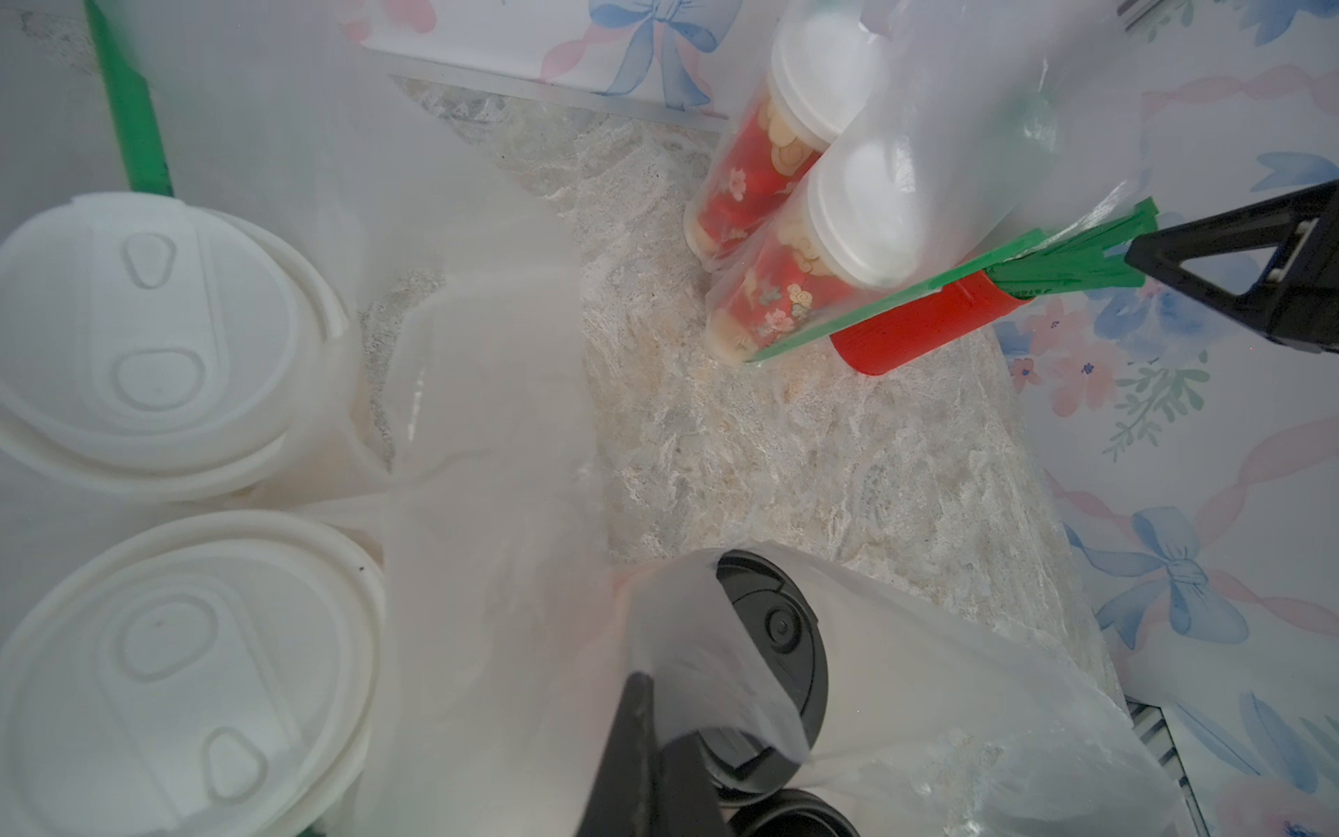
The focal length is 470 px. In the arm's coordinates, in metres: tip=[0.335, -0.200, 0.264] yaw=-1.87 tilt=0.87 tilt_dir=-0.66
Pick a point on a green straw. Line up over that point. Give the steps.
Green straw: at (150, 167)
Where the gripper would land: (513, 624)
Gap right in the image ≈ -0.142 m
Gap up in the image ≈ 0.136 m
Image right, in the arm's axes = (cos(yaw), sin(yaw)) = (cos(-1.87), sin(-1.87)) = (-0.295, -0.956)
Image up, in the arm's axes = (-sin(yaw), cos(yaw)) = (0.956, -0.295)
Move = gap right * image right + gap up * image up = -0.142 * (-0.295, -0.956) + 0.136 * (0.956, -0.295) = (0.172, 0.096) m
New position = tip + move = (0.335, -0.200) + (0.172, 0.096) = (0.507, -0.104) m
Length of the move = sqrt(0.172^2 + 0.096^2) = 0.197 m
Lined up before moving (within 0.02 m)? 0.197 >= 0.02, so no
